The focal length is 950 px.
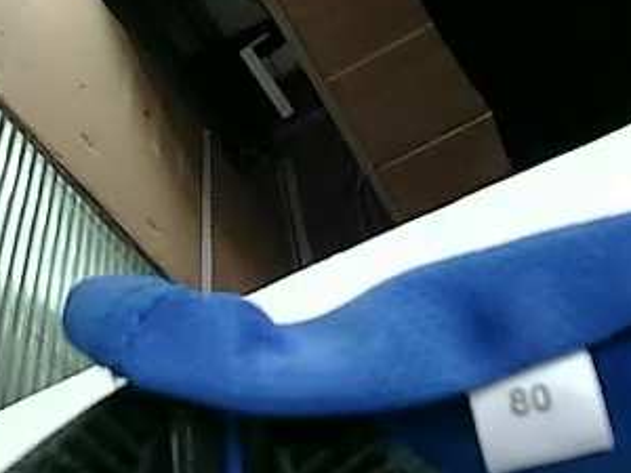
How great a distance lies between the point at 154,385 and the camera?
118mm

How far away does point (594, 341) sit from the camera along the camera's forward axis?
12.2cm

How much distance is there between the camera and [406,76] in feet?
4.655

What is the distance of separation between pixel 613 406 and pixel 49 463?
7.0 centimetres

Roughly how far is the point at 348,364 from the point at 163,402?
0.94 inches

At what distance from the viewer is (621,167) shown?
0.576 metres

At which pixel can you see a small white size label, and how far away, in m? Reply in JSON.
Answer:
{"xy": [539, 410], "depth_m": 0.122}

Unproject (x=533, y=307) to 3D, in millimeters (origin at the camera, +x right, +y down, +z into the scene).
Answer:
(28, 9, 124)

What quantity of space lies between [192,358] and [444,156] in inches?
55.66

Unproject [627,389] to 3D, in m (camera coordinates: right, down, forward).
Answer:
(0.039, 0.019, 0.122)

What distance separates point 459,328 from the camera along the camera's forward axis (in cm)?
12.4

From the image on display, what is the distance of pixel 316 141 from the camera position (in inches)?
86.67

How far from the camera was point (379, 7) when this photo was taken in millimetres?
1353

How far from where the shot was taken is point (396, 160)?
4.954ft
